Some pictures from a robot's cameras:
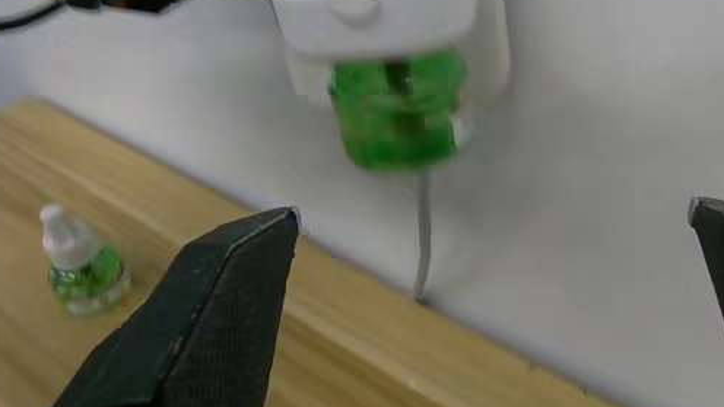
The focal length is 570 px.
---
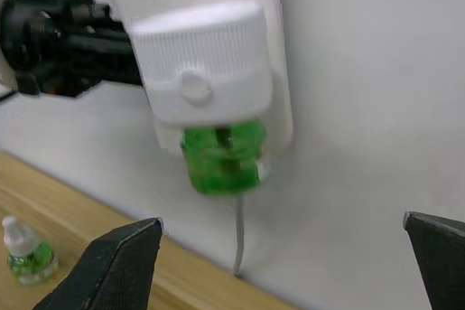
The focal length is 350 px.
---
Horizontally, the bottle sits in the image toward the left.
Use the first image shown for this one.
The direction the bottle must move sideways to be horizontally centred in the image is right.
